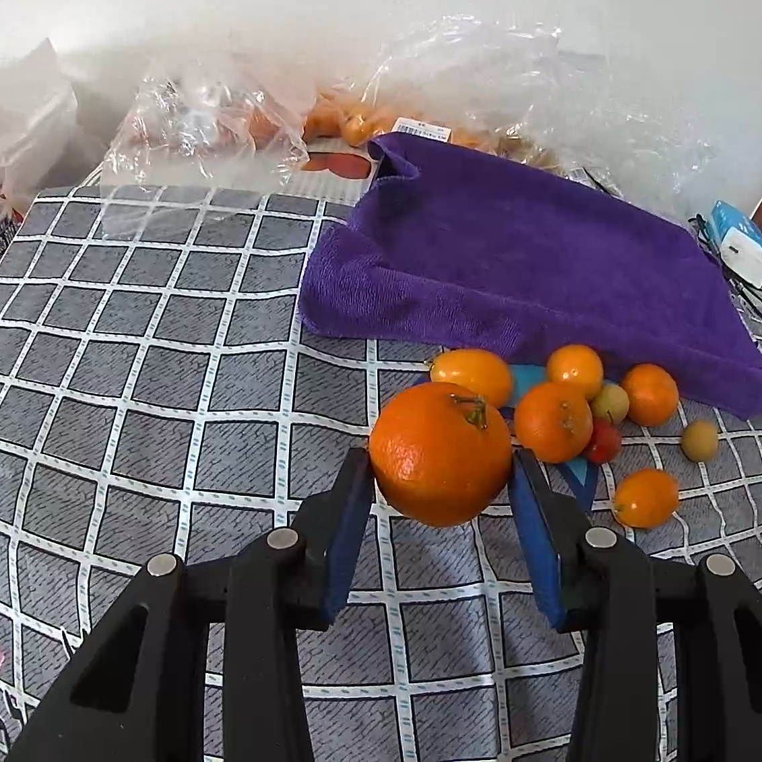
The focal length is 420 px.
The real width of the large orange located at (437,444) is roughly 4 cm.
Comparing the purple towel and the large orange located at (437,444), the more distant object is the purple towel.
